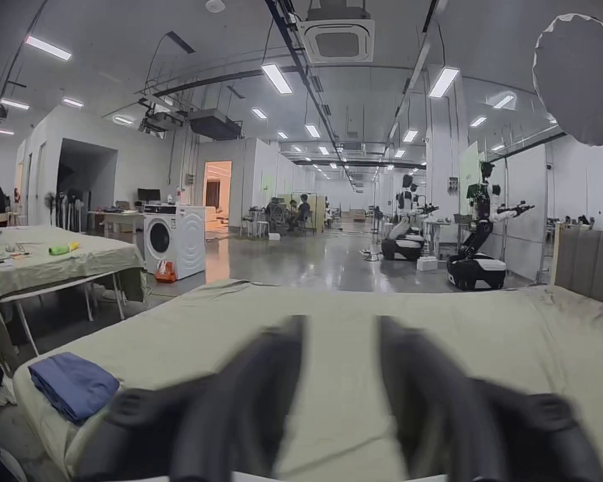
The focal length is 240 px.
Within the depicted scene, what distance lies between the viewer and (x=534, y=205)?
6.438 feet

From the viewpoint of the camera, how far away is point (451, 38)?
3.478 m

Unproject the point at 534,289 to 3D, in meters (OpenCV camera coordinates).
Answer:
(1.254, 0.320, 0.871)

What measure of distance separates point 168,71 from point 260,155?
4478 millimetres

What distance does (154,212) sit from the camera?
2.526 meters

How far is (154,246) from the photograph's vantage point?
8.555 feet

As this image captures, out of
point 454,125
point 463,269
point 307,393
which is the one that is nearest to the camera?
point 307,393

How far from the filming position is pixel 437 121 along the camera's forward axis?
5288 millimetres

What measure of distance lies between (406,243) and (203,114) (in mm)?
6279

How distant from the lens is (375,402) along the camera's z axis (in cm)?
40.8

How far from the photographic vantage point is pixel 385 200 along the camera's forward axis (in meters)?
7.781

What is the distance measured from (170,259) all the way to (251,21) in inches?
216.03

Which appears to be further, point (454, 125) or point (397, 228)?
point (454, 125)

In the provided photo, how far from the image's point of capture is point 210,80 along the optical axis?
444.4 cm

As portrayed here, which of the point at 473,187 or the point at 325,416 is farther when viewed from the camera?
the point at 473,187

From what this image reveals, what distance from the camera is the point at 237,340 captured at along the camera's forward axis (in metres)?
0.678

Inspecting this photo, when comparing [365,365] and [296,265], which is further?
[296,265]

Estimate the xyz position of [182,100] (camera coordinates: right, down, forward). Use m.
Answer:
(-4.163, -4.471, 6.508)

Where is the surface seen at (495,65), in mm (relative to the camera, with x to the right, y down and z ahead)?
(5205, -4852, 3795)

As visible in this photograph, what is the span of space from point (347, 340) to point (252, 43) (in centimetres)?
702.6

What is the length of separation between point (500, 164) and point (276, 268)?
3939 millimetres

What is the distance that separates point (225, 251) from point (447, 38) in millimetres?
7130

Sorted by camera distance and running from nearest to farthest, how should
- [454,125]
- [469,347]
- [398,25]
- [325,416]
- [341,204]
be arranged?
[325,416], [469,347], [398,25], [454,125], [341,204]
